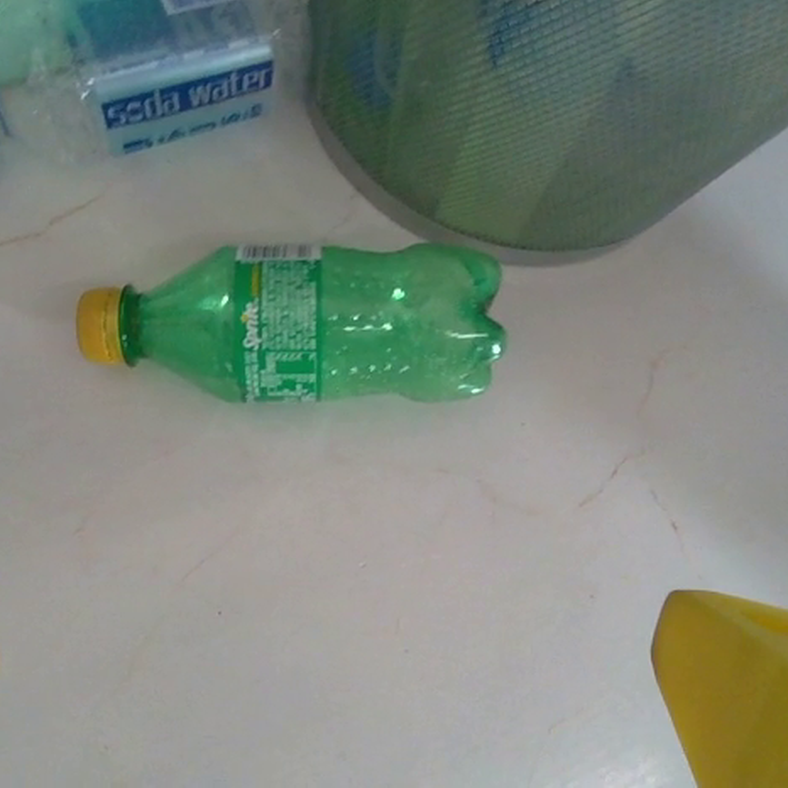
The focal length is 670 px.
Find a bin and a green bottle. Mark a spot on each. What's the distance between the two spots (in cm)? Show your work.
Bin: pixel (563, 129), depth ~ 22.5 cm
Green bottle: pixel (344, 339), depth ~ 23.7 cm
Offset across the image ~ 10.3 cm
Depth offset = 23.7 - 22.5 = 1.2 cm
Distance = sqrt(offset across the image**2 + depth offset**2) = sqrt(10.3**2 + 1.2**2) = 10.4 cm
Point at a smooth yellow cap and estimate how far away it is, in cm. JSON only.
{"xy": [103, 323], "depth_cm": 25.1}
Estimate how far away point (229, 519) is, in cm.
26.6
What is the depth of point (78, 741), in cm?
23.5
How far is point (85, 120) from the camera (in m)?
0.274
